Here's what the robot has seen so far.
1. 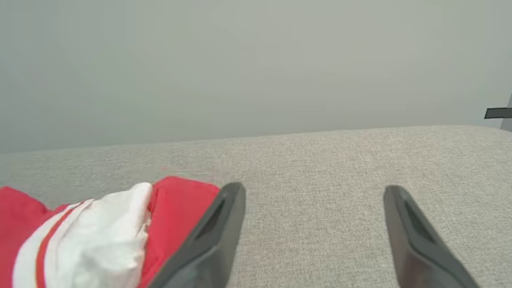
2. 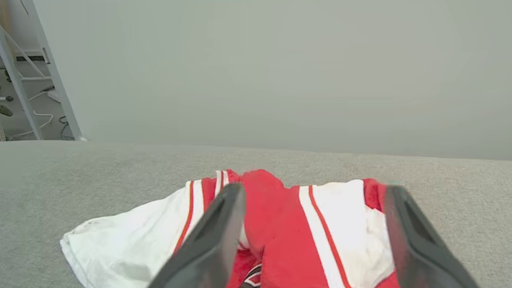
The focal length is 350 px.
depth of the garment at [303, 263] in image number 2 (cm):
21
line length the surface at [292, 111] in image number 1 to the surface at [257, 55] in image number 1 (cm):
11
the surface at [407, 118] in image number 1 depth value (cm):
57
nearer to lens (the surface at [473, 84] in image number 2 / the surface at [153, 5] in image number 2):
surface at [473, 84] in image number 2
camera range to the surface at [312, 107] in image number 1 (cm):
57
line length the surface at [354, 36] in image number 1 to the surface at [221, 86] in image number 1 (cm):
22
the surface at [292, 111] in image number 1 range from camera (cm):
58
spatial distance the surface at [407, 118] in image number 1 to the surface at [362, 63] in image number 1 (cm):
13
